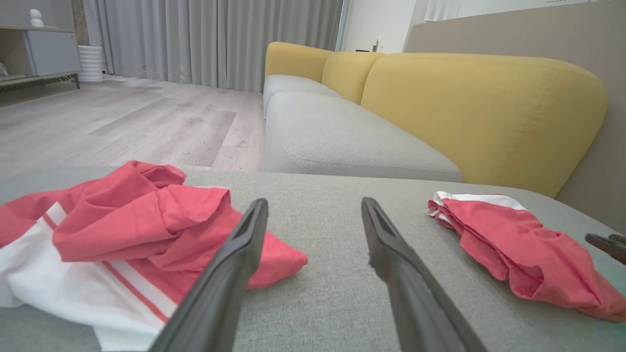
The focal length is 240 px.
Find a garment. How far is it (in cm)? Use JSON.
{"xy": [111, 241], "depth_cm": 14.4}
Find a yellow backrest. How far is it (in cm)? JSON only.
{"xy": [505, 111], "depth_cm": 65.1}
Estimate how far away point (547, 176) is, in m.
0.683
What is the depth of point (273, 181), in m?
0.367
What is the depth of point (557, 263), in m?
0.216
